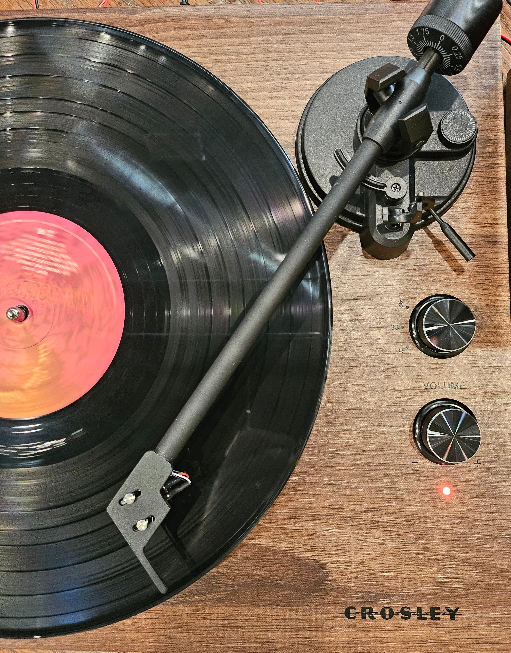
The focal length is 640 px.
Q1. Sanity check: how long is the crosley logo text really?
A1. Maybe 2.3 inches.

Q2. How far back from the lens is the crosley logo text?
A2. Roughly 12.6 inches.

